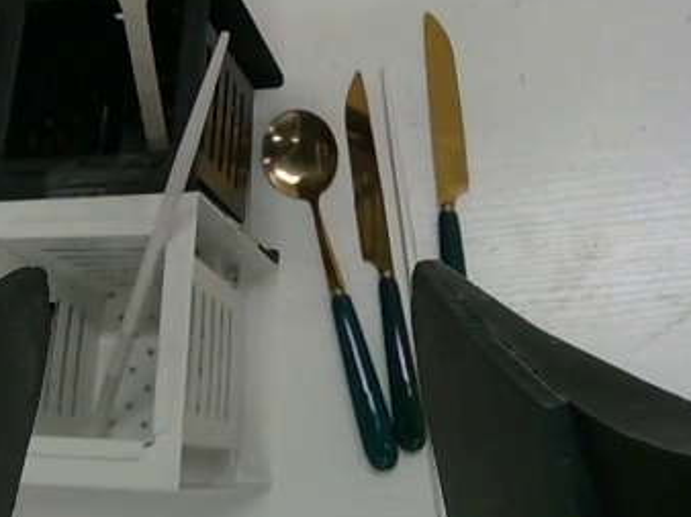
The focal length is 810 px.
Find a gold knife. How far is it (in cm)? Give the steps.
Location: (369, 201)
Opposite edges: (349, 89), (413, 450)
Span in the image = √((413 - 349)² + (450 - 89)²) = 367 px
True span ≈ 18.6 cm
Distance = focal length × true span / span in the image = 810 × 18.6 / 367 = 41.1 cm
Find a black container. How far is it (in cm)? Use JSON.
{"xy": [33, 43], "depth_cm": 35.5}
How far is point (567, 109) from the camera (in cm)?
40.5
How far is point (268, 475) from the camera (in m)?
0.386
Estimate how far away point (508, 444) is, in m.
0.090
